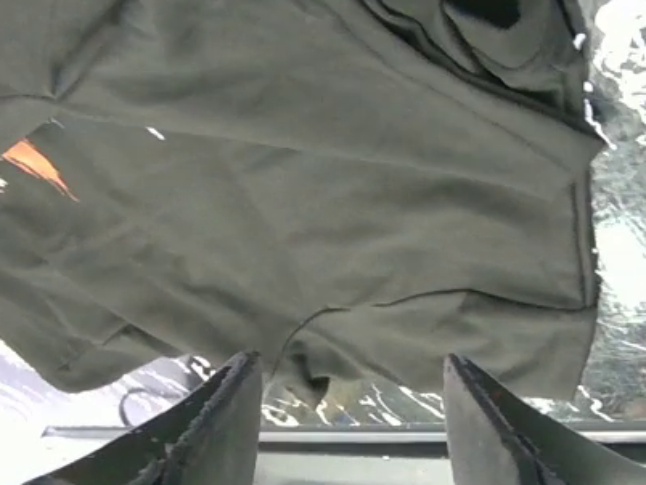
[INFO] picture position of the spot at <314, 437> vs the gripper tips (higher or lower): Lower.
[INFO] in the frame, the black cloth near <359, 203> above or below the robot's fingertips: Above.
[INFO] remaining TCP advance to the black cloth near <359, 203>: 11 centimeters.
